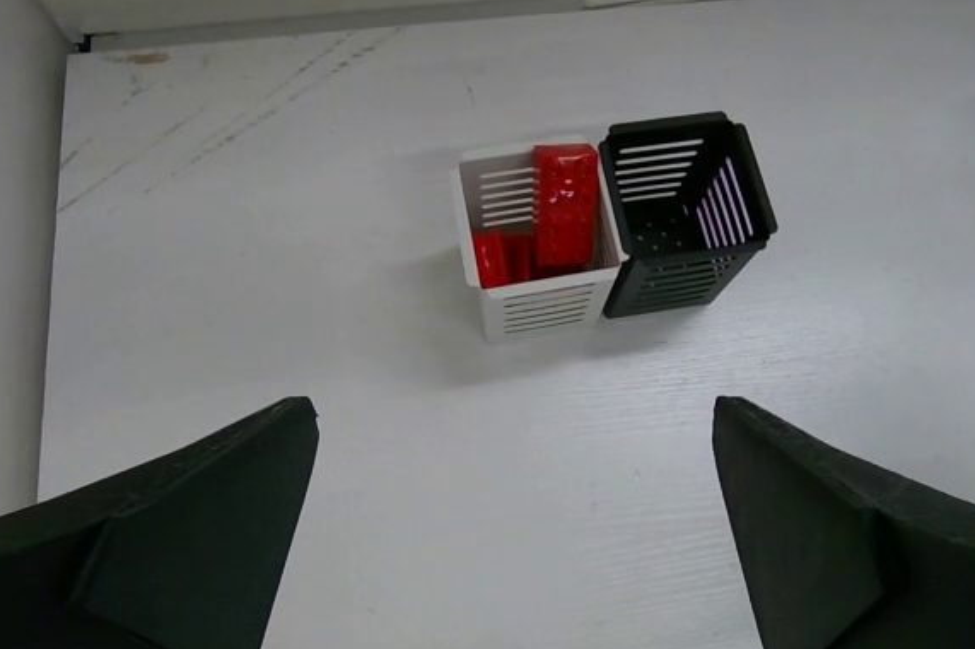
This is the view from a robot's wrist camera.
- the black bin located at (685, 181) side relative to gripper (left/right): right
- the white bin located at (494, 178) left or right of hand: left
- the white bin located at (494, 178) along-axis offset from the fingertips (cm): 23.2
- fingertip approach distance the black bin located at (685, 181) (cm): 27.3
